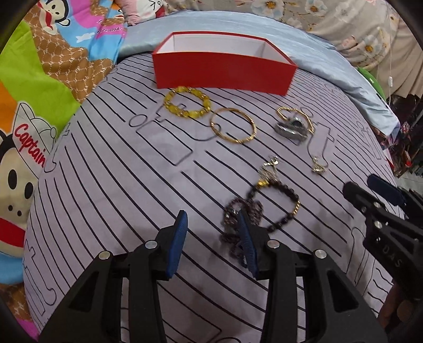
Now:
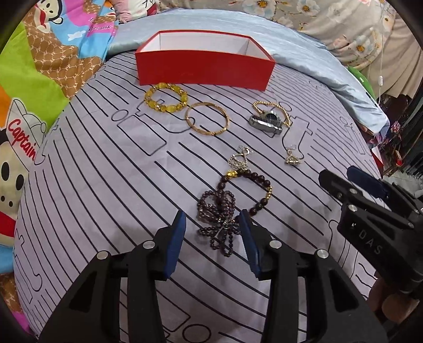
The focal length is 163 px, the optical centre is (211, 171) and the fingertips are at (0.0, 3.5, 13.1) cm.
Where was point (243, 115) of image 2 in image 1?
[269, 122]
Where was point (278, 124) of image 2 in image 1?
[303, 131]
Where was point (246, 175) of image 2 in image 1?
[276, 186]
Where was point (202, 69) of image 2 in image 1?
[222, 72]
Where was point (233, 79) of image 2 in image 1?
[254, 84]
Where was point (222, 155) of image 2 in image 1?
[251, 165]
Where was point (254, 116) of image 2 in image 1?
[279, 123]
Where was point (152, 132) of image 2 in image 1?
[176, 139]
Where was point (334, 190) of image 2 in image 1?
[358, 203]
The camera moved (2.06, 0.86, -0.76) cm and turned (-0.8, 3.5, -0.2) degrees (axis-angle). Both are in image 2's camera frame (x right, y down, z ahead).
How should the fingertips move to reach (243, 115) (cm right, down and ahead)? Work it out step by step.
Match in image 1: (269, 122)
Lens distortion: too large to triangulate
Depth by eye ≈ 22.0 cm
Right of the camera ≈ 4.6 cm
Down from the camera ≈ -8.0 cm
Offset = (right, down, depth) − fingertips = (4.6, -8.0, 22.0) − (0.0, 3.5, 13.1) = (4.6, -11.5, 8.9) cm
Would closing now pinch that exact spot? no
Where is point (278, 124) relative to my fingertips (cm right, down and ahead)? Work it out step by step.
Match in image 1: (303, 131)
Lens distortion: too large to triangulate
Depth by eye ≈ 20.4 cm
Right of the camera ≈ 9.2 cm
Down from the camera ≈ -6.5 cm
Offset = (right, down, depth) − fingertips = (9.2, -6.5, 20.4) − (0.0, 3.5, 13.1) = (9.2, -10.0, 7.3) cm
Would closing now pinch that exact spot? no
